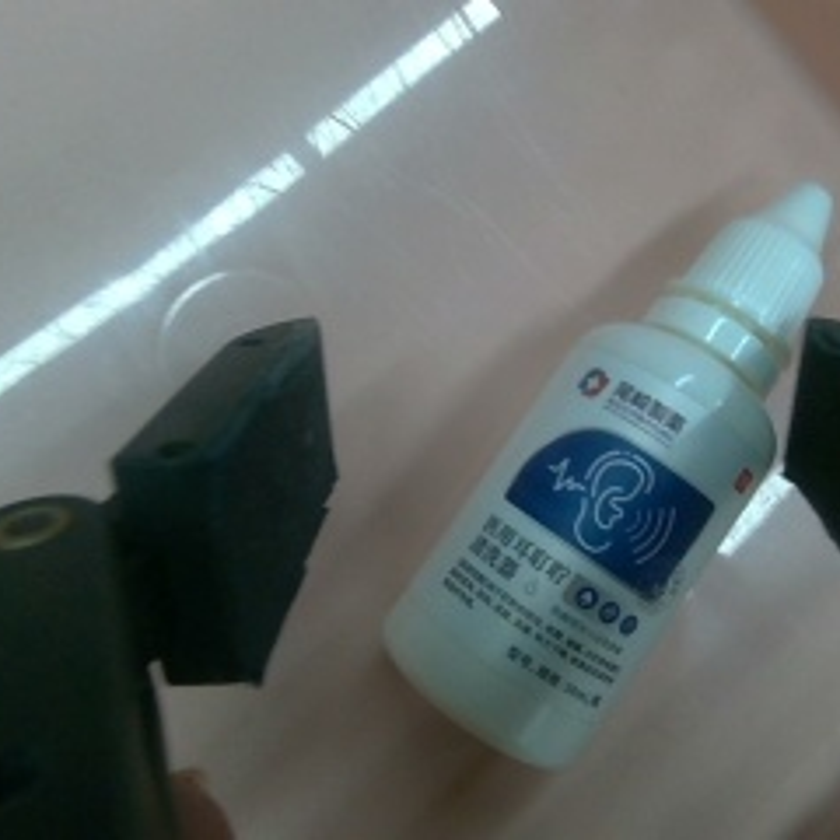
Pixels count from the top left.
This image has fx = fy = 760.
The span of the white dropper bottle along its longest direction is 8.2 cm.
Side to side, the width of the white dropper bottle is about 2.9 cm.
The white dropper bottle appears at a camera distance of 8.8 cm.
